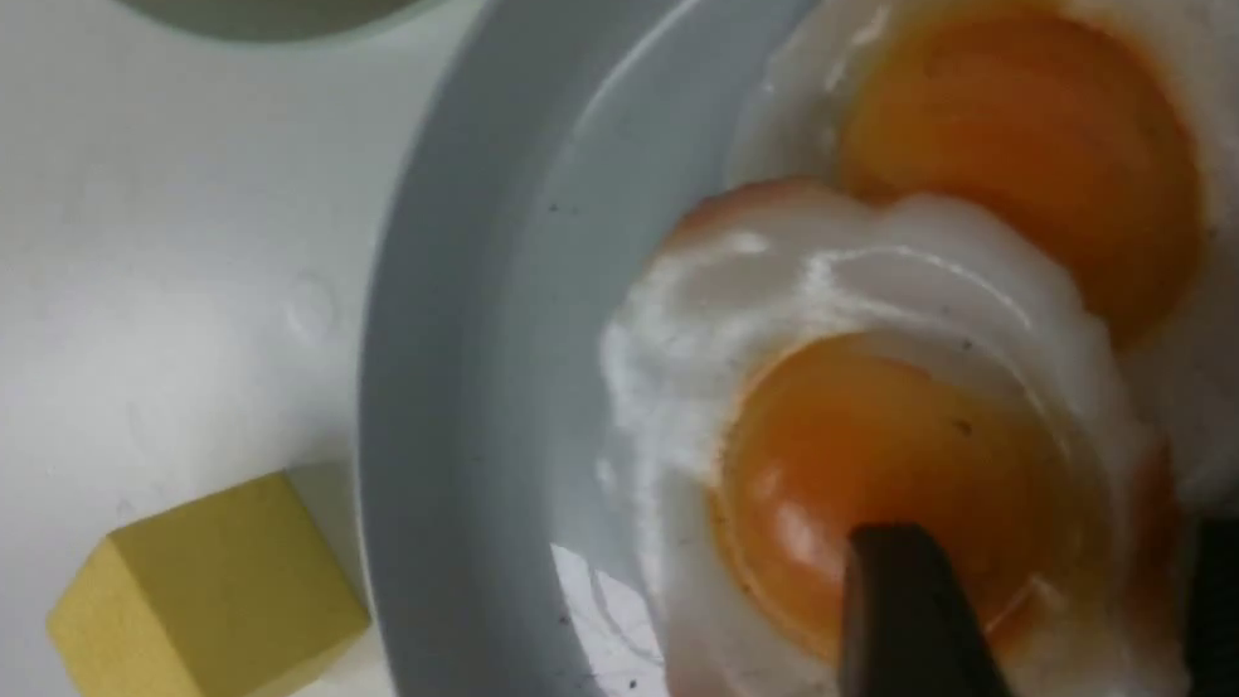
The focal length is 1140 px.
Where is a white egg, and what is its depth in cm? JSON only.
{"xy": [793, 275], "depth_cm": 12.2}
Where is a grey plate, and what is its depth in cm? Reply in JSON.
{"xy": [581, 124], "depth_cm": 15.6}
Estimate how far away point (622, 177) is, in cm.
15.8
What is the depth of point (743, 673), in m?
0.135
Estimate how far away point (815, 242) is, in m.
0.120
